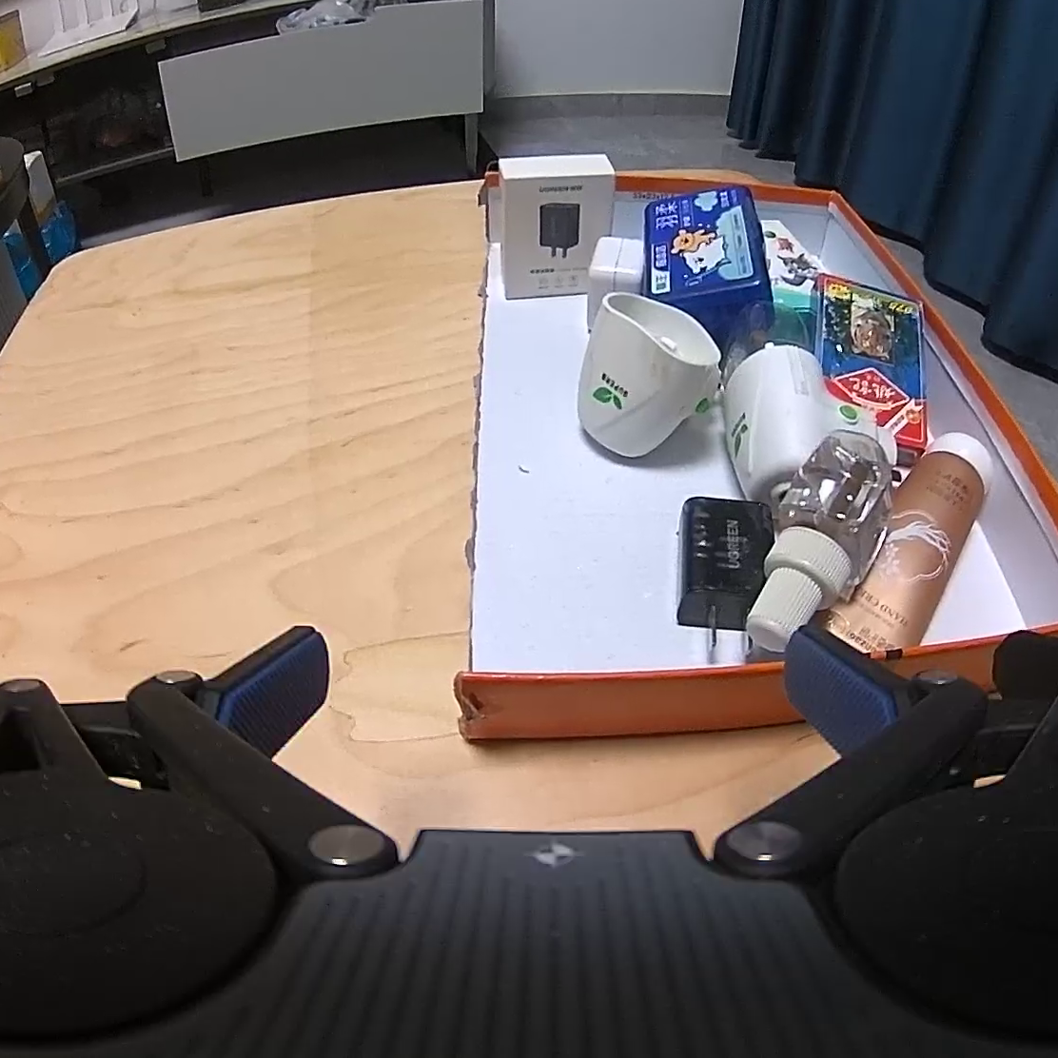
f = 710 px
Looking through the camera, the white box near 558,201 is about 34.6 cm away.
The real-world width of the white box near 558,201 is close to 5.7 cm.
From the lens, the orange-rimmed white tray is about 24.1 cm away.
